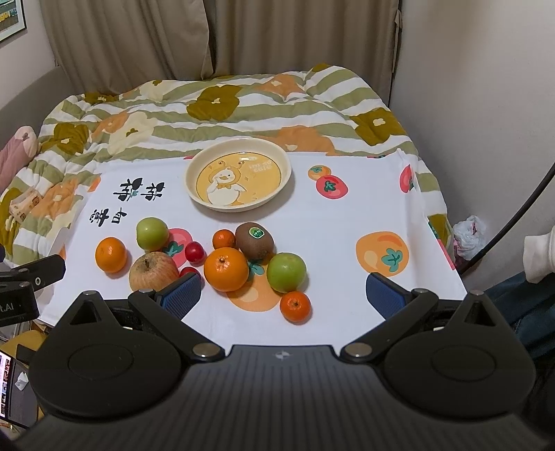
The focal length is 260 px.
Query: Now determine: the spot at pixel x=242, y=68 or the spot at pixel x=285, y=340, which is farther from the camera? Tell me briefly.
Result: Looks like the spot at pixel x=242, y=68.
Query: What distance is the spot at pixel x=103, y=86 from the camera at? Roughly is fine. Answer in a sentence.
Result: It's about 1278 millimetres away.
Query: Does the spot at pixel x=485, y=157 lie beyond 1000 millimetres of the camera?
Result: No.
Query: I'd like the distance from the camera to the spot at pixel x=193, y=69. Roughly is fine. Tell me briefly.
Result: Maybe 1196 millimetres.
Query: What's the range from the camera to the spot at pixel x=176, y=84? Roughly is fine. Tell me briefly.
Result: 1183 millimetres.
Query: Tell me how far into the scene the spot at pixel x=428, y=248 sits, measured from the camera. Roughly is fine. Answer in a sentence.
Result: The camera is 326 millimetres from the spot at pixel x=428, y=248.
